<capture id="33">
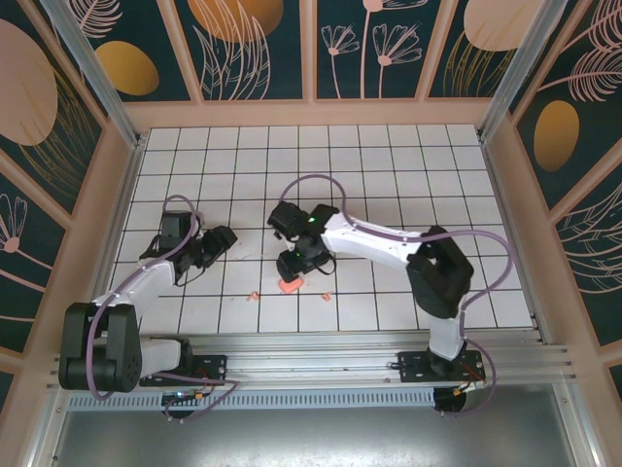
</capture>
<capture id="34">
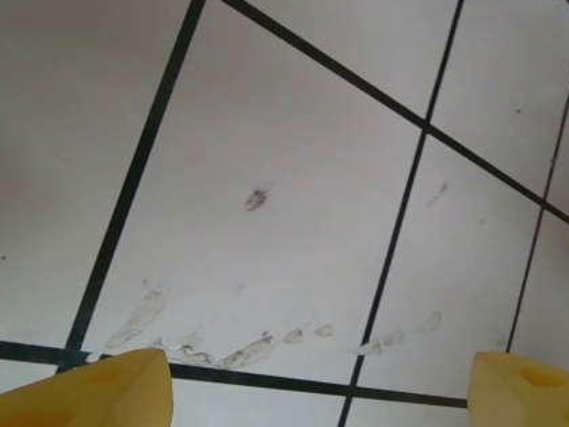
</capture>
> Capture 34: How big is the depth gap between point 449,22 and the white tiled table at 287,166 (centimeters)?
The range offset of point 449,22 beyond the white tiled table at 287,166 is 3.7 cm.
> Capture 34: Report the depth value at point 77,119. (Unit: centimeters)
The depth of point 77,119 is 12.6 cm.
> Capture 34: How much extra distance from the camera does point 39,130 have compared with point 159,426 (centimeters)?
Along the optical axis, point 39,130 lies beyond point 159,426 by 3.6 cm.
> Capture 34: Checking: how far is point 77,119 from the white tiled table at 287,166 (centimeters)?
The segment joining point 77,119 and the white tiled table at 287,166 has a length of 6.2 cm.
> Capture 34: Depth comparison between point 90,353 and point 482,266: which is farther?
Between point 90,353 and point 482,266, the more distant from the lens is point 482,266.
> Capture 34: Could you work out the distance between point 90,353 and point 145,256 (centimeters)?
The straight-line distance between point 90,353 and point 145,256 is 2.6 cm.
